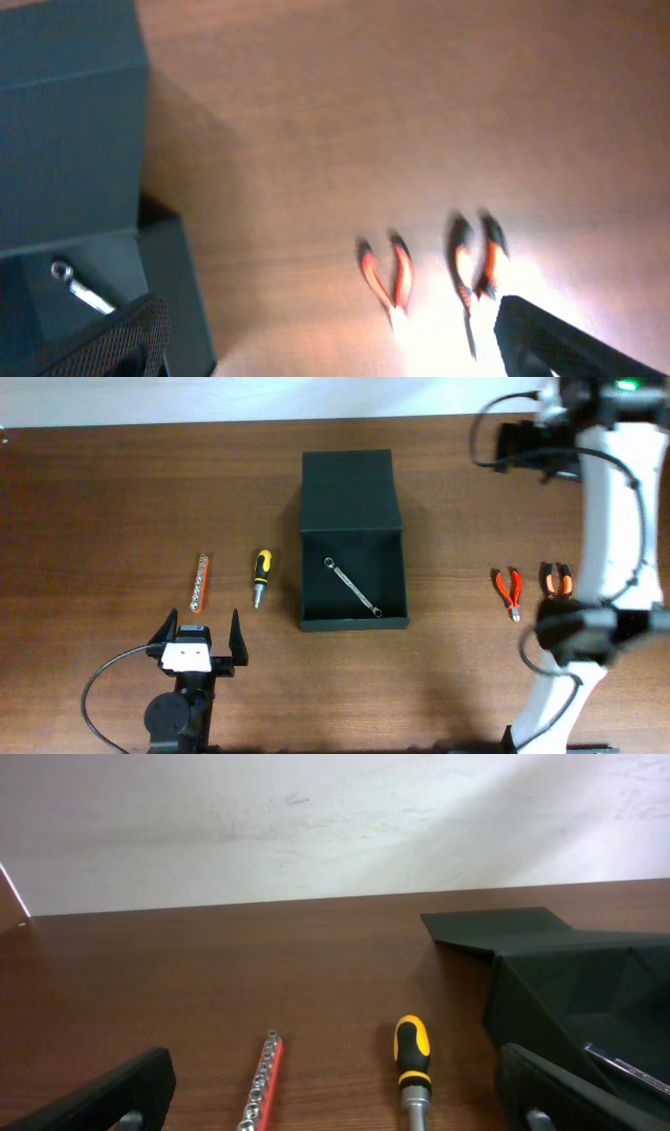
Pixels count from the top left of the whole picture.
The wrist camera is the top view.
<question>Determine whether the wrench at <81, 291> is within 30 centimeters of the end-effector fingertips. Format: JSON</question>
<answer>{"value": false}</answer>
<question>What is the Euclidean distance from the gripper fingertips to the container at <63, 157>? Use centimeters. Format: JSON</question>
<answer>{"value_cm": 35.4}</answer>
